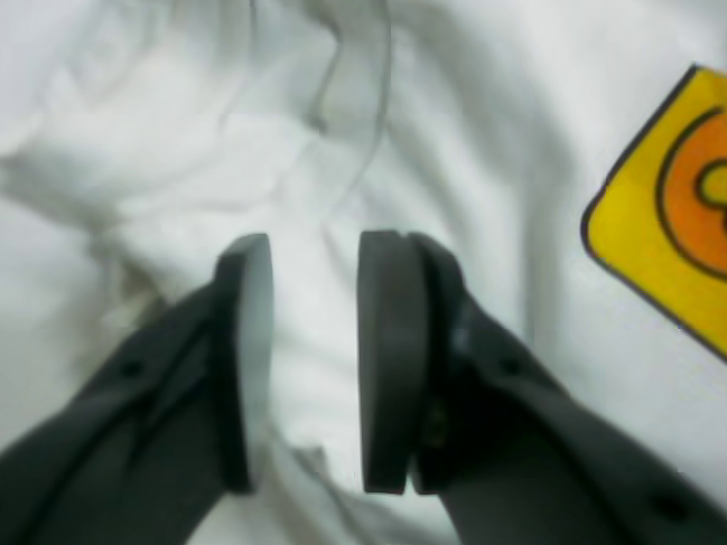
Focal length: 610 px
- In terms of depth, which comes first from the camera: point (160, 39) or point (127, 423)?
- point (127, 423)
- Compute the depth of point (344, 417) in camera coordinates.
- 194 mm
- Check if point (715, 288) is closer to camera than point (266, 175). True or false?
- true
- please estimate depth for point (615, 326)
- 186 mm
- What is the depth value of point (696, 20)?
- 203 mm
